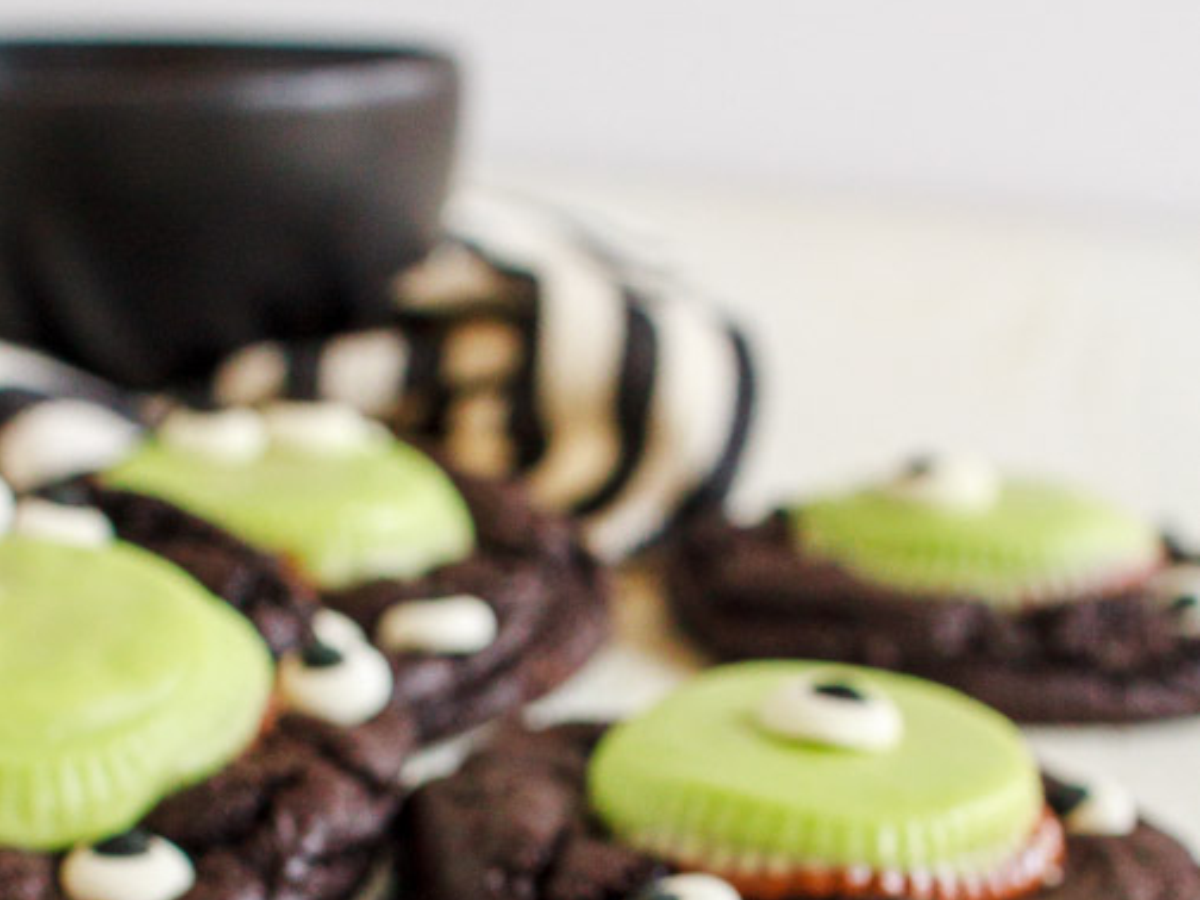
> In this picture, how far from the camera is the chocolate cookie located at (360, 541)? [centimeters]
approximately 33.8 centimeters
